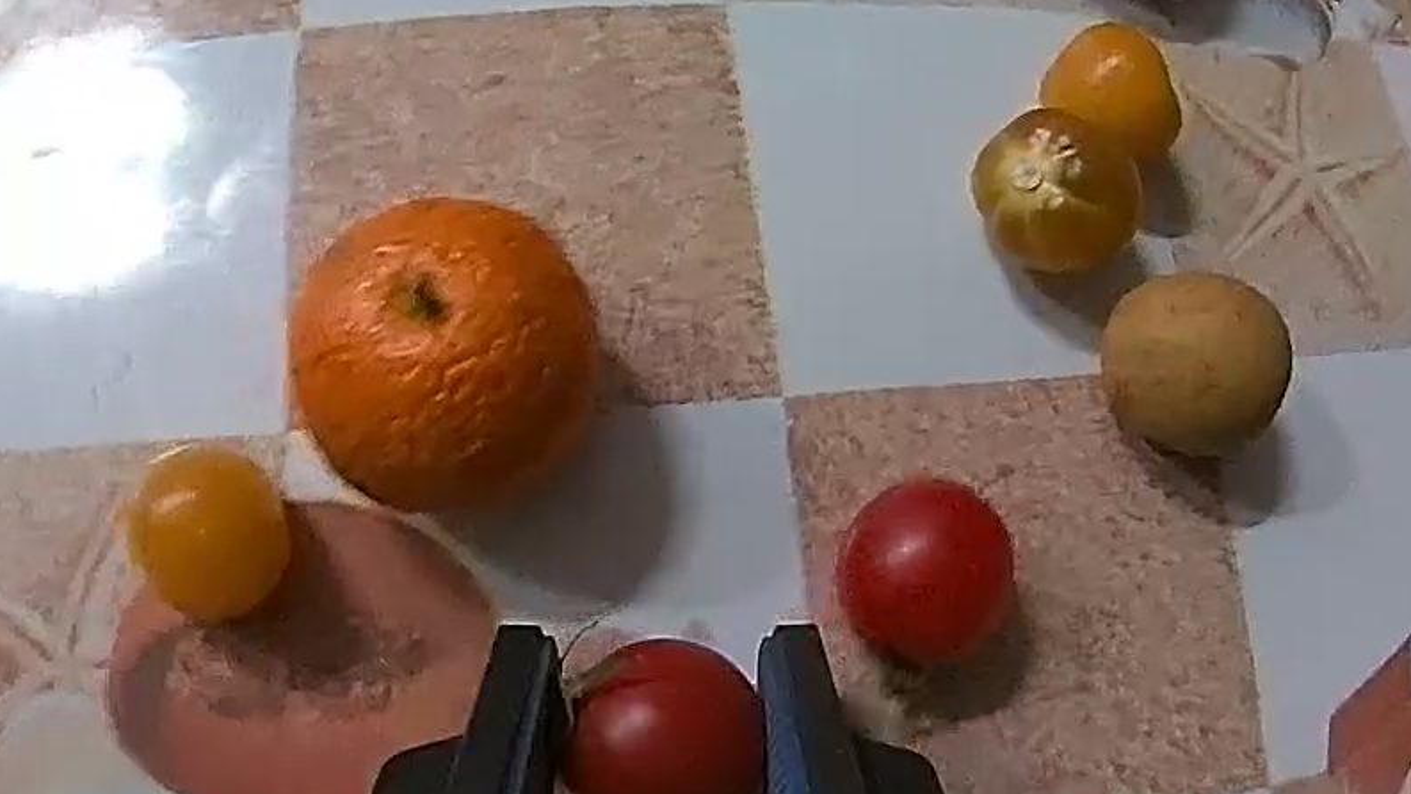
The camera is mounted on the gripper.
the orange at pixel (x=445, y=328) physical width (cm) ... 3
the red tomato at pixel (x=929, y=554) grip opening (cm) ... 2
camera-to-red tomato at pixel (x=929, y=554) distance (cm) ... 12
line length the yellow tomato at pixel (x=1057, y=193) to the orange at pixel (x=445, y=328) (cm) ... 8
